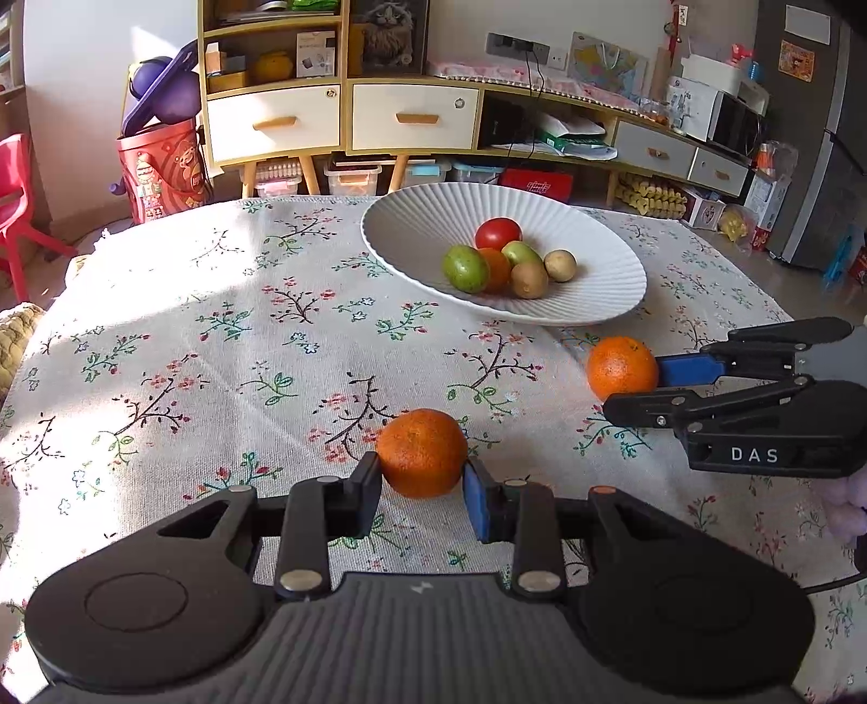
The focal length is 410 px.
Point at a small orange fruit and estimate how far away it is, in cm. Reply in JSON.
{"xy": [422, 450], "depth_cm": 14.3}
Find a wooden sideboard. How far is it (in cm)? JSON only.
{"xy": [416, 116], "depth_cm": 97.6}
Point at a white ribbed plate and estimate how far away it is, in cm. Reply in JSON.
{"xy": [411, 228], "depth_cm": 30.0}
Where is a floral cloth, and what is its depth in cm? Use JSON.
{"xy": [224, 345], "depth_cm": 22.6}
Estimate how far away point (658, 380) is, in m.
0.19
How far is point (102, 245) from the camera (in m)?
0.31
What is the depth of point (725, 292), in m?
0.36
